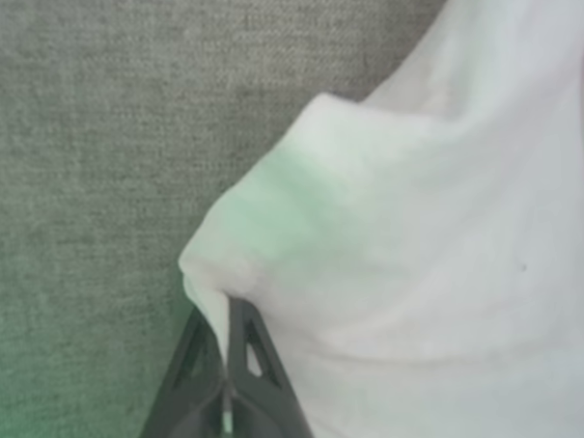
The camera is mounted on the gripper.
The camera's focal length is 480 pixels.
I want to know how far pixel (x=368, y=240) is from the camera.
It's 9.5cm away.
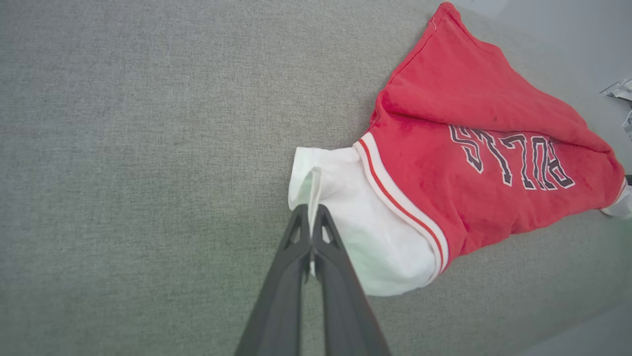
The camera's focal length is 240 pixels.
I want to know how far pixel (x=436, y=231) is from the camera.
It's 14.7cm away.
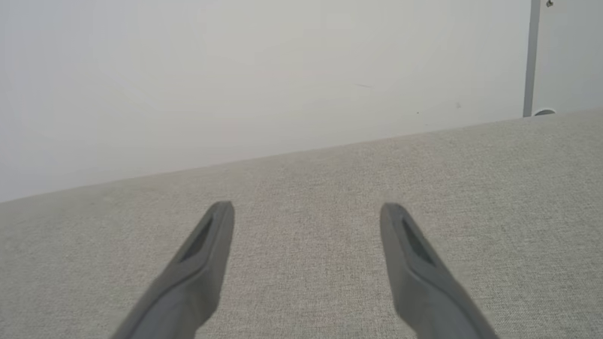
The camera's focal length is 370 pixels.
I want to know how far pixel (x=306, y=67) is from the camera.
It's 57.4cm away.
